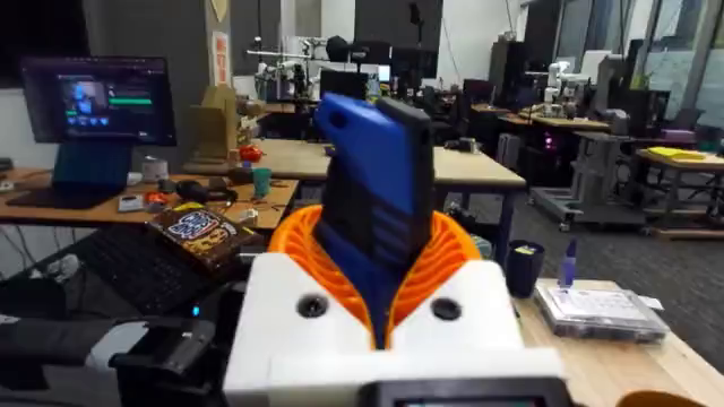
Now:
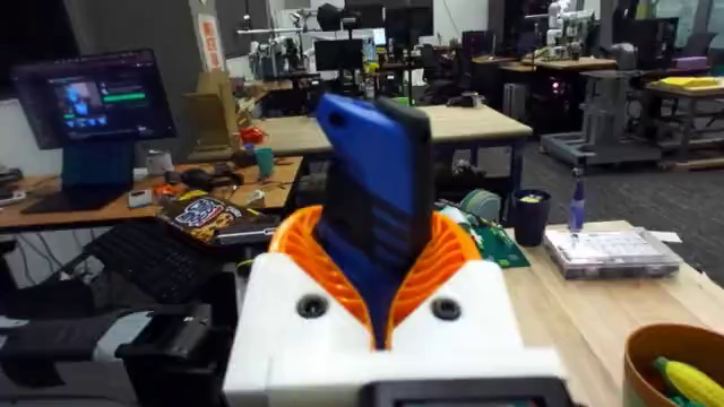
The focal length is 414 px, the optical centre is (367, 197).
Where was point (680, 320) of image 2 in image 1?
[666, 389]
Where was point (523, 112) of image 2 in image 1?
[515, 163]
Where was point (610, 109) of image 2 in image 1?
[600, 170]
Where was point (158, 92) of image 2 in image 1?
[166, 100]
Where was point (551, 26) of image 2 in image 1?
[549, 84]
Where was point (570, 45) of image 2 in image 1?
[566, 105]
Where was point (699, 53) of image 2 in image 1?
[687, 128]
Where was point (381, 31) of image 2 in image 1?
[386, 68]
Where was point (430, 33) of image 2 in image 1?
[433, 76]
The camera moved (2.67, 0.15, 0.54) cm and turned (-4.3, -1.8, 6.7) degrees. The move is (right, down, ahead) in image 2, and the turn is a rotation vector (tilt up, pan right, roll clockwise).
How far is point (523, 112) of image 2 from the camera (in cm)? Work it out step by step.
Match in image 1: (515, 163)
Lens distortion: small
With the camera's turn undone = (515, 163) rotated by (4.3, 1.8, -6.7) degrees = (525, 113)
Shift in x = 525 - 523 = 2 px, too small to triangulate
Depth by eye ~ 452.4 cm
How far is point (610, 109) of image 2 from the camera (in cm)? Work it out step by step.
Match in image 1: (600, 170)
Lens distortion: small
With the camera's turn undone = (600, 170) rotated by (4.3, 1.8, -6.7) degrees = (613, 109)
Shift in x = 613 - 610 = 3 px, too small to triangulate
Depth by eye ~ 343.6 cm
